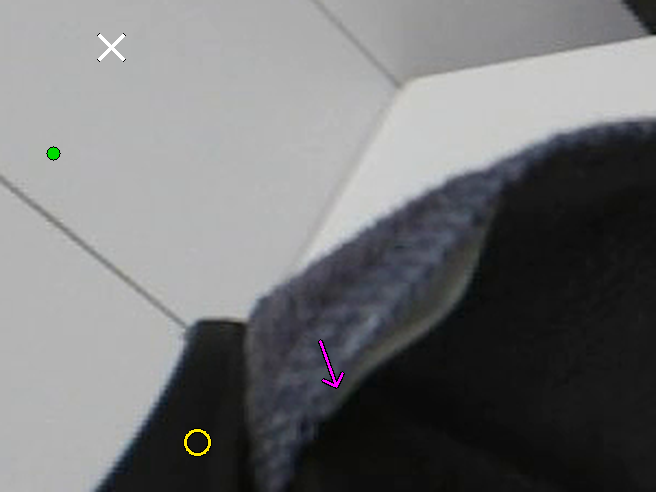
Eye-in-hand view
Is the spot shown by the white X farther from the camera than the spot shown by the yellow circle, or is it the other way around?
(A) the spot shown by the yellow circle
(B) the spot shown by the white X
B

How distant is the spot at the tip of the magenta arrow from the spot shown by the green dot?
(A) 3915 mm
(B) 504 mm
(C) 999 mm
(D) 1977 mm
C

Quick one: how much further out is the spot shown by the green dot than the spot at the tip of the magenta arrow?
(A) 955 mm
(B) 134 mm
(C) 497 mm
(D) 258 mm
A

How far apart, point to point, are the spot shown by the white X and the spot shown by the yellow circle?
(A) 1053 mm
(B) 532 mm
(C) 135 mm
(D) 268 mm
A

